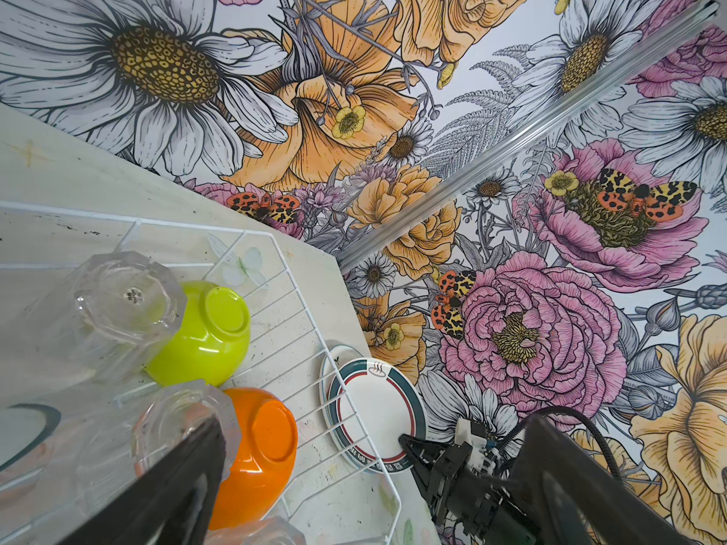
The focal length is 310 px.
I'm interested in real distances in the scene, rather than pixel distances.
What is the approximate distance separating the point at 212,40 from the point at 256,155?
0.166m

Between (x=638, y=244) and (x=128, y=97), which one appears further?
(x=638, y=244)

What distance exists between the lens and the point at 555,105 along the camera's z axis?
67.0cm

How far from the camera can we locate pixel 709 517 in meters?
0.481

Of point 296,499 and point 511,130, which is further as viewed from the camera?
point 511,130

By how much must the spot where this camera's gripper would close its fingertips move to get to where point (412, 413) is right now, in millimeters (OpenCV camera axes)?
(88, 191, 468)

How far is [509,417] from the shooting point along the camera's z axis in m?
0.638

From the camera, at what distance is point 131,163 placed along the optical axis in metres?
0.414

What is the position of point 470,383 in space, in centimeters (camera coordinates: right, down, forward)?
(24.1, 23.2, 68.6)

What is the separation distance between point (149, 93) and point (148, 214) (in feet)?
0.447

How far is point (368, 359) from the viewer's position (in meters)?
0.575

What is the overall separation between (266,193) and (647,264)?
74.2cm

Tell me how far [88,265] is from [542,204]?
0.766m

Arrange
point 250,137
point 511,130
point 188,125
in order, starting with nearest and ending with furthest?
point 188,125
point 250,137
point 511,130

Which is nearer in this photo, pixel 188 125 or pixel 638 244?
pixel 188 125

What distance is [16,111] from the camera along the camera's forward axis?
0.325 meters

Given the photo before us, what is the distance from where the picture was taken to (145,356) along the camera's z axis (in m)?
0.225

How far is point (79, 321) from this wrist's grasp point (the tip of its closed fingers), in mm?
194

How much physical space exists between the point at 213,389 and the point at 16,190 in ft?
0.872

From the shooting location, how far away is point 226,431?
0.717ft

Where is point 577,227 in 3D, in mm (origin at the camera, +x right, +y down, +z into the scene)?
(461, -91, 636)

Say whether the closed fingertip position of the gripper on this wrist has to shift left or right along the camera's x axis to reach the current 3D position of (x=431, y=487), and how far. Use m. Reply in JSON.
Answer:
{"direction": "right", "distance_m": 0.092}

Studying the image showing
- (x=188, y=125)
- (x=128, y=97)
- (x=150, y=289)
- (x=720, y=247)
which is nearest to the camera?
(x=150, y=289)

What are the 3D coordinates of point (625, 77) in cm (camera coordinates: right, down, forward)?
(57.6, -39.9, 63.2)

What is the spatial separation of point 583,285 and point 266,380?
624mm

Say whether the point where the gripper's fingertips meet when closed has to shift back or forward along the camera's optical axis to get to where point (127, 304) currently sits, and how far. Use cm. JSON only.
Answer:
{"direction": "forward", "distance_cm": 11.3}

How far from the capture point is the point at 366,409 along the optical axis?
532mm
